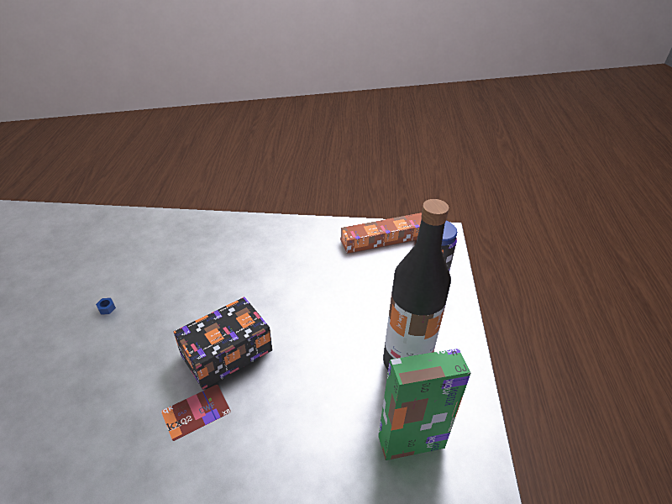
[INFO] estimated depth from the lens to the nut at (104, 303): 0.844 metres.
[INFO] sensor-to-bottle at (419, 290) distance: 0.621 metres.
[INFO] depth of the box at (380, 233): 0.957 metres.
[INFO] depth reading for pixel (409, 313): 0.650 metres.
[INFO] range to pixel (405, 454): 0.651 metres.
